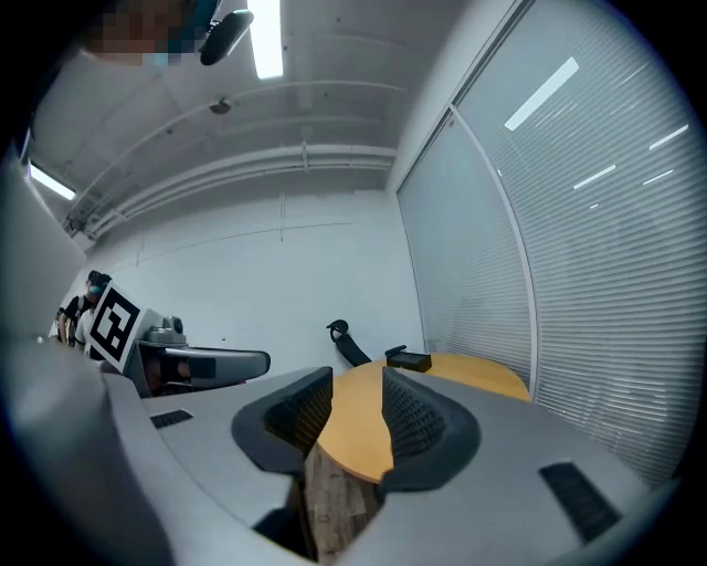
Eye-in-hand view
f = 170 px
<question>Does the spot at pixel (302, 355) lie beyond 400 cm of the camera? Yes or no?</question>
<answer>No.</answer>
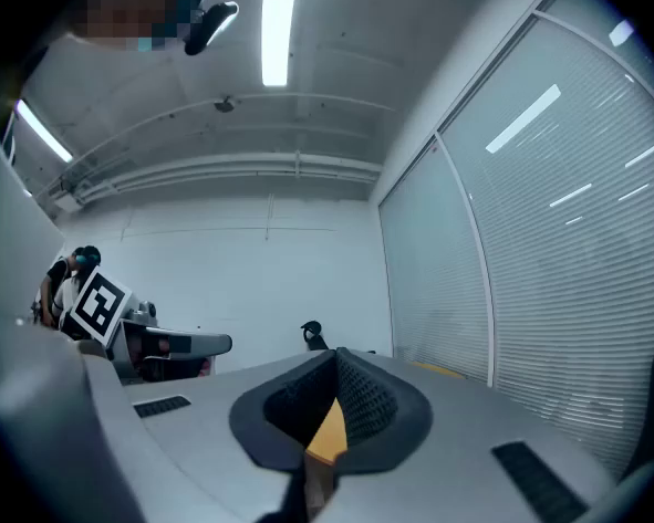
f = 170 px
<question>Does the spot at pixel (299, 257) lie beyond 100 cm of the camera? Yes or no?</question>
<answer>Yes.</answer>
